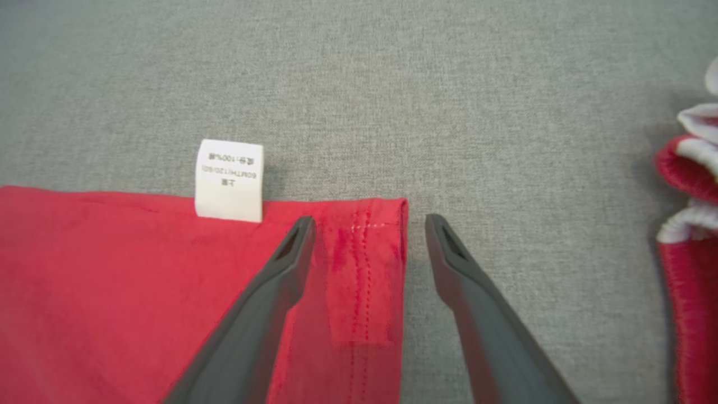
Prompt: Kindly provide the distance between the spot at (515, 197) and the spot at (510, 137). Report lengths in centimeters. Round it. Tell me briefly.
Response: Best guess: 3 centimeters.

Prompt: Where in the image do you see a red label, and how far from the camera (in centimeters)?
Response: No red label in view, so I can't say.

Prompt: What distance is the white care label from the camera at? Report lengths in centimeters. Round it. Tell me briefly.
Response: Roughly 10 centimeters from the viewpoint.

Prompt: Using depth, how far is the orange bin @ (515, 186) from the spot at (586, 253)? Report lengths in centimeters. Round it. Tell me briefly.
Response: I can't tell, because I don't see any orange bin.

